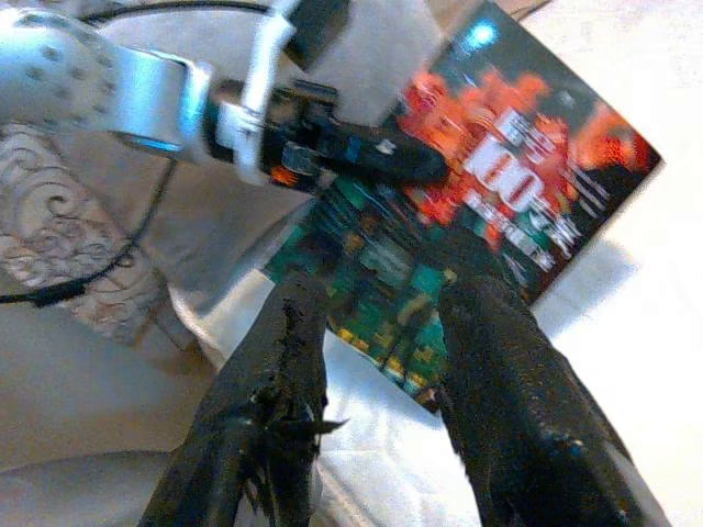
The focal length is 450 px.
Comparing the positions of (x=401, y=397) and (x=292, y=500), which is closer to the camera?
(x=292, y=500)

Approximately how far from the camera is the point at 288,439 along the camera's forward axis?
0.209ft

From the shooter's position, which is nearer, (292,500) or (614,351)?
(292,500)

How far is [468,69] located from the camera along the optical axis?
0.854ft

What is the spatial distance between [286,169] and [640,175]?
206 millimetres

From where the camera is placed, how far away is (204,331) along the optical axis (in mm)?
426

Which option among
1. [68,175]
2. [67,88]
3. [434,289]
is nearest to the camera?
[67,88]

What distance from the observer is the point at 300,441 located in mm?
65

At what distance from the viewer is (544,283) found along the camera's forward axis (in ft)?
0.885

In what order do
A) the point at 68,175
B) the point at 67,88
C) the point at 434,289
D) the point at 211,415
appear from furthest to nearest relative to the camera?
the point at 68,175 > the point at 434,289 > the point at 67,88 > the point at 211,415

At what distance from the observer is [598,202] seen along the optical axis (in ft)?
0.862

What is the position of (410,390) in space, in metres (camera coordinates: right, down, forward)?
(0.036, 0.079, 0.273)

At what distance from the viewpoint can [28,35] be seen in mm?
201

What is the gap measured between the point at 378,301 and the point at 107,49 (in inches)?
7.77

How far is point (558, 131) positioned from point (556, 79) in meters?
0.029

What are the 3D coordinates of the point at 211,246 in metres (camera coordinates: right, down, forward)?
(-0.128, -0.013, 0.410)

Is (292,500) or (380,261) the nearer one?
(292,500)

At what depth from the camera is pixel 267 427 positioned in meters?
0.062

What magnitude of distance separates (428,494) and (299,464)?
212 mm

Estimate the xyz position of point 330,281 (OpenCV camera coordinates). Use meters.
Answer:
(-0.013, 0.013, 0.275)

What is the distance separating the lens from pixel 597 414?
60mm

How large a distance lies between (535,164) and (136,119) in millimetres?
226

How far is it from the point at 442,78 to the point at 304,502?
0.814 feet
